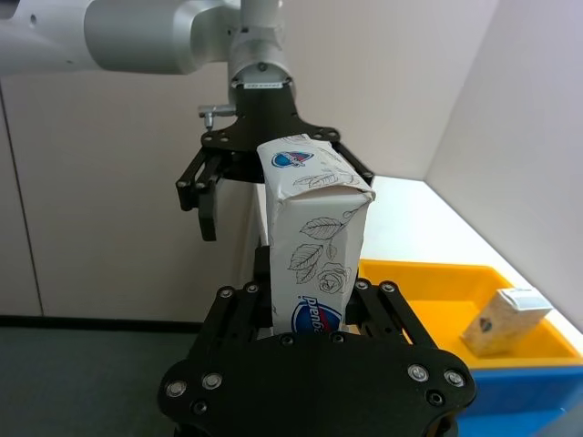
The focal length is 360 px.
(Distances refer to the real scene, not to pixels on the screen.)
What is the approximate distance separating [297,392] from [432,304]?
51.2cm

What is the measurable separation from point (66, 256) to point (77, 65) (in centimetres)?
77.4

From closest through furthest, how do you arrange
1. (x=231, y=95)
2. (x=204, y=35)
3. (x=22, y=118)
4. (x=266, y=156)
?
1. (x=266, y=156)
2. (x=231, y=95)
3. (x=204, y=35)
4. (x=22, y=118)

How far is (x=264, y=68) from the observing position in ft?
0.93

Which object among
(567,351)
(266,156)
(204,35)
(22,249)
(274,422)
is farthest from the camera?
(22,249)

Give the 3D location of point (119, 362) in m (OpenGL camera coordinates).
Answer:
(-0.528, -0.445, -1.081)

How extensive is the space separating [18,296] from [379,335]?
126.7cm

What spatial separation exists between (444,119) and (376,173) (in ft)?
0.74

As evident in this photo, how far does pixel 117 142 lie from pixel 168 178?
14.3 centimetres

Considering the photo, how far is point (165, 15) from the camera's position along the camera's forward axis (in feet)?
1.12

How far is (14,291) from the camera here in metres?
1.04

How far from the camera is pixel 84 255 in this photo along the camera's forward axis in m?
1.00

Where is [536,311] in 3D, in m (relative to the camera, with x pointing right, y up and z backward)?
(0.295, -0.115, -0.428)

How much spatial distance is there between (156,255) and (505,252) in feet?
2.90

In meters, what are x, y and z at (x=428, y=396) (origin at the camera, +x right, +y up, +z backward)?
(0.039, -0.052, -0.102)

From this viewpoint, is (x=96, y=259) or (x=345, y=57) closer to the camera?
(x=345, y=57)

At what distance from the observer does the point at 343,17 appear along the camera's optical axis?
775 mm

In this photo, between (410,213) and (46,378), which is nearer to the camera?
(410,213)

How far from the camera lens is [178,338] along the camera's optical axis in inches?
46.40

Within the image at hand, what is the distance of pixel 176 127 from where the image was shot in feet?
2.73

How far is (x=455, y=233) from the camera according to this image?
0.81 meters

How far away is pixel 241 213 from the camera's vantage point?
0.98 meters

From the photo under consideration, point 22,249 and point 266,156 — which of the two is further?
point 22,249
